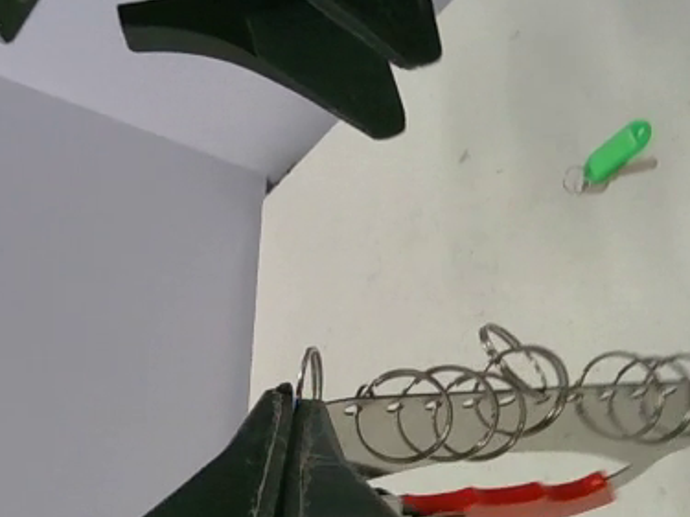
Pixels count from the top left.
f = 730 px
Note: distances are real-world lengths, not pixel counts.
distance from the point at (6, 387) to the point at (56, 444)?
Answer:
8 centimeters.
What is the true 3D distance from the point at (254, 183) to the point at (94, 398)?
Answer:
38 centimeters.
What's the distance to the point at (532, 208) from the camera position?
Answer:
52 centimeters.
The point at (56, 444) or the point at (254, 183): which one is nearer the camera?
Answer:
The point at (56, 444).
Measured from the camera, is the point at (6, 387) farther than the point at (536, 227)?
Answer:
Yes.
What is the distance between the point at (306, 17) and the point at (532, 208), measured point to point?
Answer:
27 centimeters.
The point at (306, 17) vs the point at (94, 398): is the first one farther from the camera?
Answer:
No.
